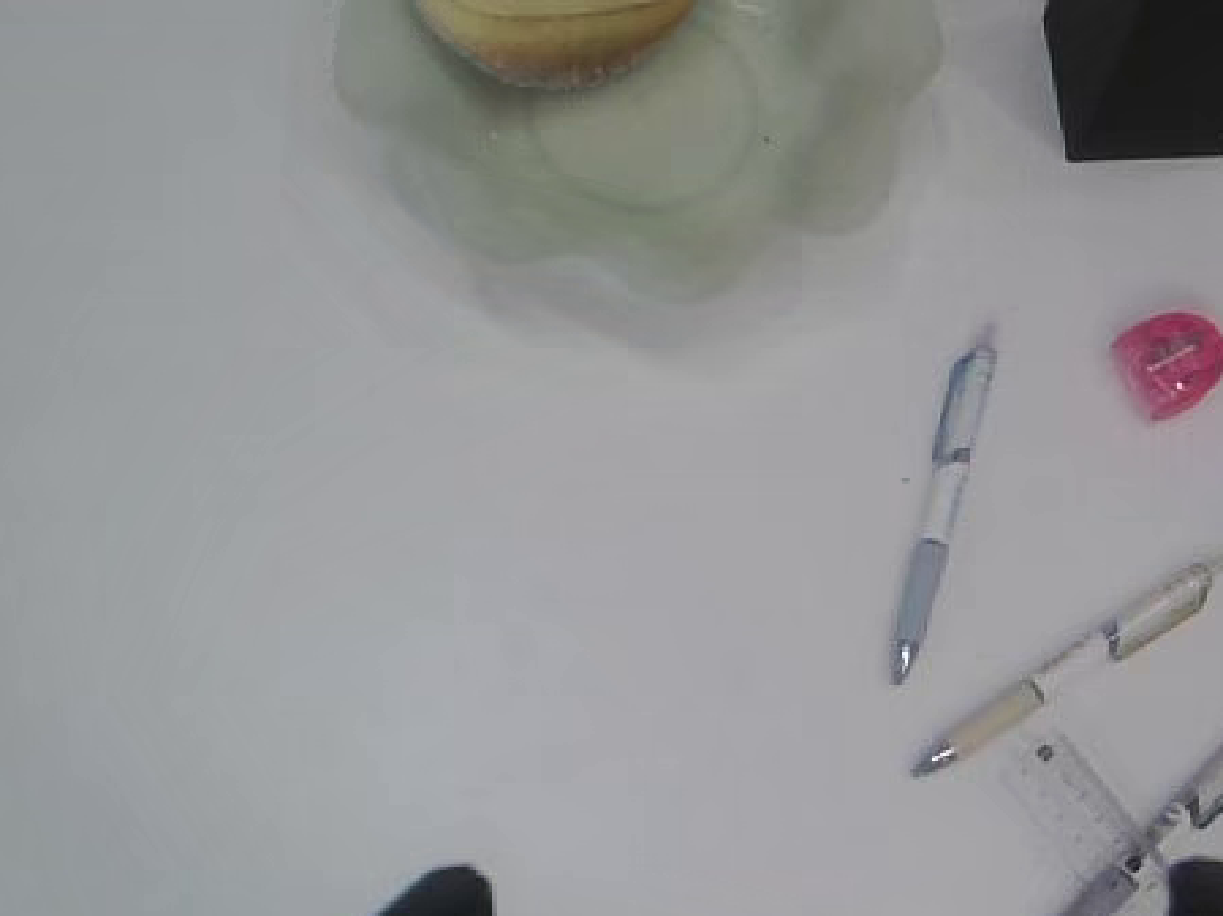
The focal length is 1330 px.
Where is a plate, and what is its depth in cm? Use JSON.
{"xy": [756, 129], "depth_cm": 53.7}
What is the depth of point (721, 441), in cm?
50.6
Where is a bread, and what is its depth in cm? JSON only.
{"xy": [534, 42], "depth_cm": 48.5}
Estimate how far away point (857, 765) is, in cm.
48.0
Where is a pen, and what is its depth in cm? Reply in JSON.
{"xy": [968, 387], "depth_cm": 51.3}
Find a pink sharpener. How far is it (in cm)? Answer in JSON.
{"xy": [1172, 354], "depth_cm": 51.8}
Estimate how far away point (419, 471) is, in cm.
49.1
